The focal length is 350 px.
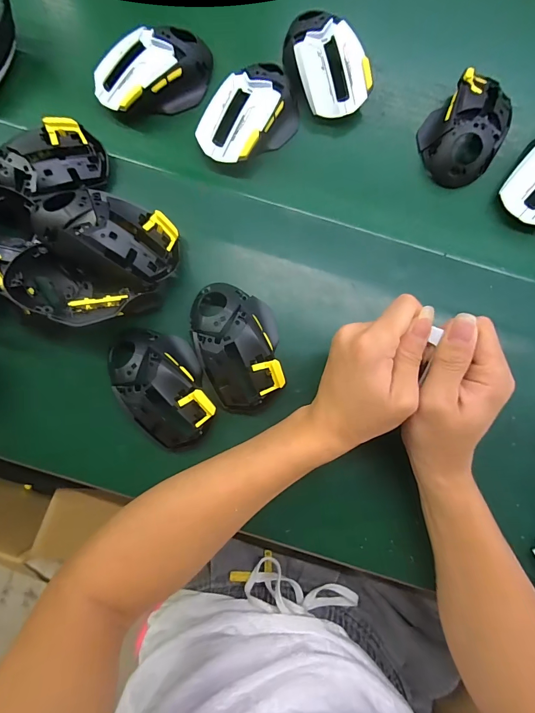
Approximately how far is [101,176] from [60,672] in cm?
37.4

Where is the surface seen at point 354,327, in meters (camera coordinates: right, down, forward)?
(0.062, -0.021, 0.248)

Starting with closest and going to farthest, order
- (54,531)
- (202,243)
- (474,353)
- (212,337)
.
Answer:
(474,353) → (212,337) → (202,243) → (54,531)

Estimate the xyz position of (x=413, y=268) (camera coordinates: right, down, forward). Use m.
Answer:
(0.141, -0.085, 0.337)

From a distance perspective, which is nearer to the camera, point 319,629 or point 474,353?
point 474,353

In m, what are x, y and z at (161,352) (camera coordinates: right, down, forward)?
(-0.090, -0.004, 0.298)

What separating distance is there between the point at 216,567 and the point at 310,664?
128 millimetres

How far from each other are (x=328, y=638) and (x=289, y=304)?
0.33m

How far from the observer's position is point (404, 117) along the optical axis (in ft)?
1.16

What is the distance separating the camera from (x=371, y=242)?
0.33 m

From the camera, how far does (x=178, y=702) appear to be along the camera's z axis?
29.7 cm

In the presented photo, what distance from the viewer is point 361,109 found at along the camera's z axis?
14.20 inches

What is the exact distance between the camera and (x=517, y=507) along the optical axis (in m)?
0.32

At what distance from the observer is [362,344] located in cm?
23.2

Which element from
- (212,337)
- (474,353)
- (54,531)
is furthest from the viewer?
(54,531)

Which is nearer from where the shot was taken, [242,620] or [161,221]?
[161,221]

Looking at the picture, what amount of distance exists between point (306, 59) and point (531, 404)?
1.276 feet

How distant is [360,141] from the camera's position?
0.36 metres

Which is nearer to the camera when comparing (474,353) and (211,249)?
(474,353)

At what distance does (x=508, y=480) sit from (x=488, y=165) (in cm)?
30.3

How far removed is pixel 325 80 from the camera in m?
0.33

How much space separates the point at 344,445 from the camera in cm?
25.4

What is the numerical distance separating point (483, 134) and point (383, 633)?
51.8 cm
